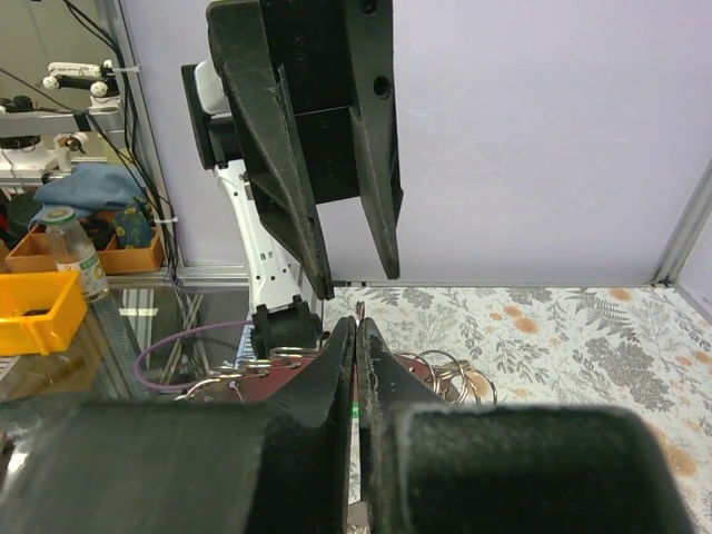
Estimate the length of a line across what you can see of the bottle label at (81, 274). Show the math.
Actual span ≈ 6.4 cm
Opposite edges: (77, 262), (90, 296)
Span in the image = √((90 - 77)² + (296 - 262)²) = 36 px
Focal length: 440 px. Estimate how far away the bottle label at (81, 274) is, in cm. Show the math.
Distance = focal length × actual span / span in the image = 440 × 6.4 / 36 = 78.2 cm
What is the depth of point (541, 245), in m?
0.887
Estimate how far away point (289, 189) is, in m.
0.173
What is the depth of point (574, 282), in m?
0.933
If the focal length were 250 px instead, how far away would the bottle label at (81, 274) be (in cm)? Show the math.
Distance = focal length × actual span / span in the image = 250 × 6.4 / 36 = 44.4 cm
